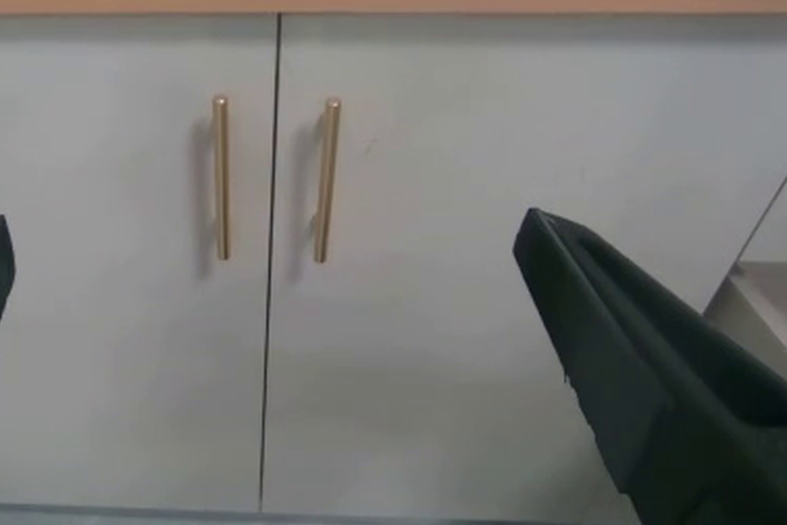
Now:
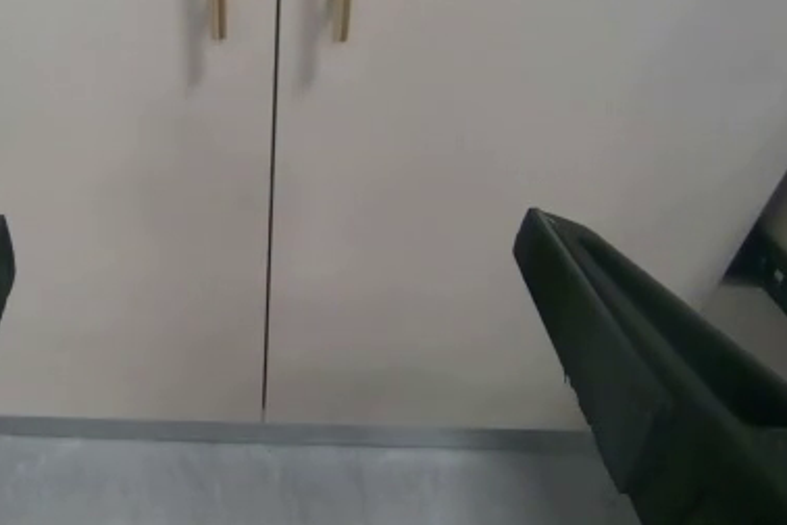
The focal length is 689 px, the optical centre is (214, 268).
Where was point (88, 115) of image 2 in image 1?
[116, 296]
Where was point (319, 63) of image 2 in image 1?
[304, 267]
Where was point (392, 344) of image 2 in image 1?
[369, 455]
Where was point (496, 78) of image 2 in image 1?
[448, 276]
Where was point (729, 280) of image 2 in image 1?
hidden
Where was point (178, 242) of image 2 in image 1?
[188, 382]
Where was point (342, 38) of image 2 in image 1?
[322, 258]
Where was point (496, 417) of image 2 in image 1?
[461, 509]
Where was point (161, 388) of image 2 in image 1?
[172, 484]
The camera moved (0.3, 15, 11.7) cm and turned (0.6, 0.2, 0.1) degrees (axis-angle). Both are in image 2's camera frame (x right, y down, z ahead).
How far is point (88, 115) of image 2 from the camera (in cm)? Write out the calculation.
Match in image 1: (116, 296)
Lens distortion: small
Corrected for the turn = (116, 296) rotated by (-0.6, -0.2, -0.1) degrees = (114, 303)
Disparity in y = 303 − 115 = 188 px
Pixels from centre = 303 − 268 = 35 px
Depth = (focal length × move down − pixels from centre × move ahead) ÷ disparity = (689 × 15 − 35 × 11.7) ÷ 188 = (10335 − 409.5) ÷ 188 = 9925.5 ÷ 188 = 52.8 cm
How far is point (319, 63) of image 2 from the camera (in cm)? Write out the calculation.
Match in image 1: (304, 267)
Lens distortion: small
Corrected for the turn = (304, 267) rotated by (-0.6, -0.2, -0.1) degrees = (302, 274)
Disparity in y = 274 − 63 = 211 px
Pixels from centre = 274 − 268 = 6 px
Depth = (focal length × move down − pixels from centre × move ahead) ÷ disparity = (689 × 15 − 6 × 11.7) ÷ 211 = (10335 − 70.2) ÷ 211 = 10264.8 ÷ 211 = 48.6 cm
